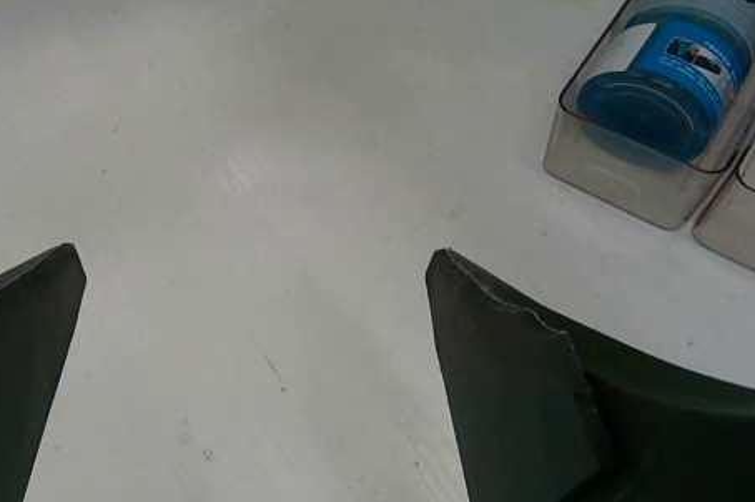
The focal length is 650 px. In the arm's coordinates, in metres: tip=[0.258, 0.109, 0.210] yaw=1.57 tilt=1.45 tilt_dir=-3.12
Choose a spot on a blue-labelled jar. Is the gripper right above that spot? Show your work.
Blue-labelled jar: pixel (671, 73)
Where the gripper would land: (337, 439)
Error right in the picture ≈ 0.169 m
Error up in the picture ≈ 0.144 m
Picture right, in the arm's axes = (cos(yaw), sin(yaw)) = (cos(1.57), sin(1.57)) = (0.001, 1.000)
Picture up, in the arm's axes = (-sin(yaw), cos(yaw)) = (-1.000, 0.001)
Move = error right * picture right + error up * picture up = 0.169 * (0.001, 1.000) + 0.144 * (-1.000, 0.001) = (-0.144, 0.169) m
Target = tip + move = (0.258, 0.109) + (-0.144, 0.169) = (0.114, 0.278) m
Length of the move = sqrt((-0.144)^2 + 0.169^2) = 0.222 m
Lined up (within 0.02 m)? 0.222 >= 0.02, so no
